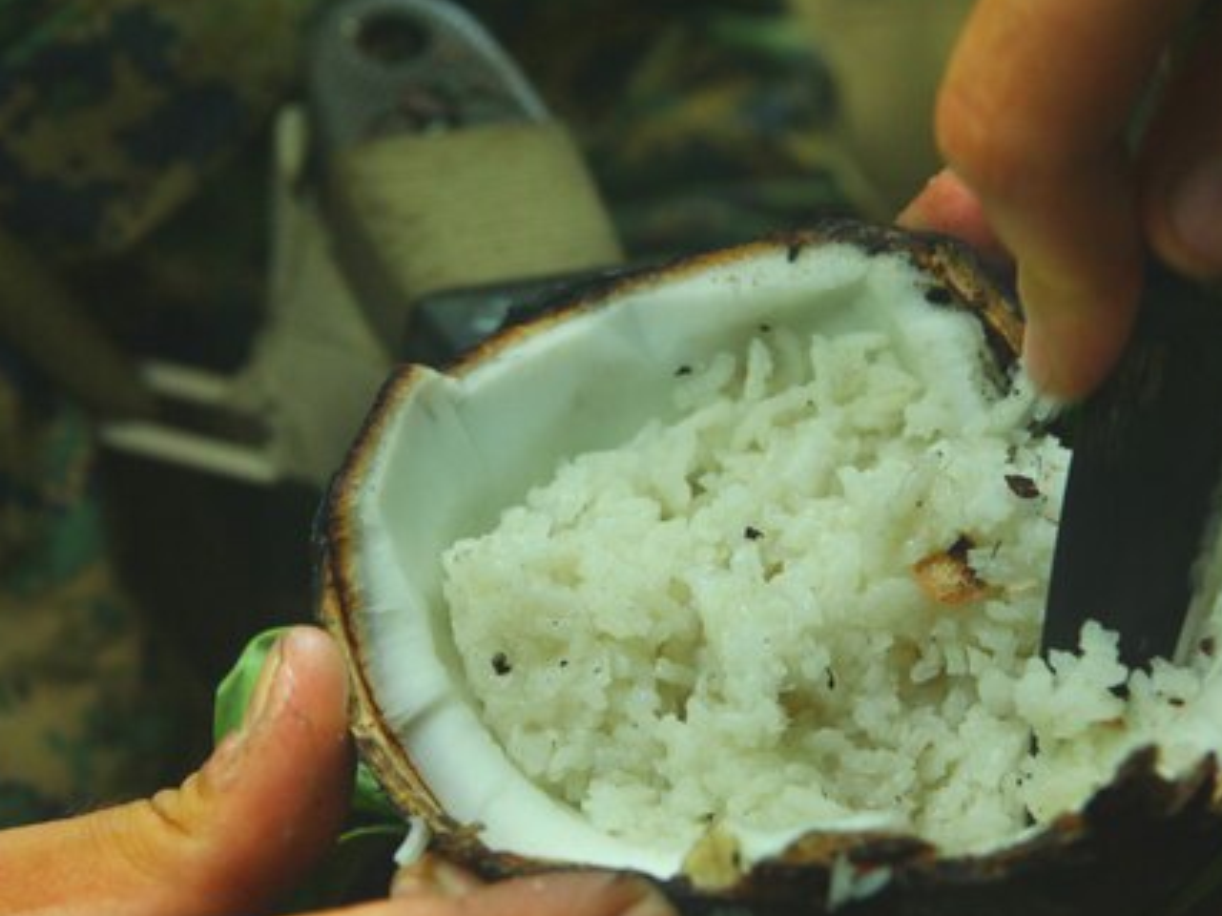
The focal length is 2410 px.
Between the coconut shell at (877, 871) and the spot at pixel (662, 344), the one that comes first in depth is the coconut shell at (877, 871).
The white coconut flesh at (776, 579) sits 29.7 centimetres from the camera.
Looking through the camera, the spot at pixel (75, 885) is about 28.6 centimetres away.
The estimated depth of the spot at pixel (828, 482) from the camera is 31.0 centimetres.
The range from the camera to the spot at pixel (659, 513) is 30.9 centimetres.
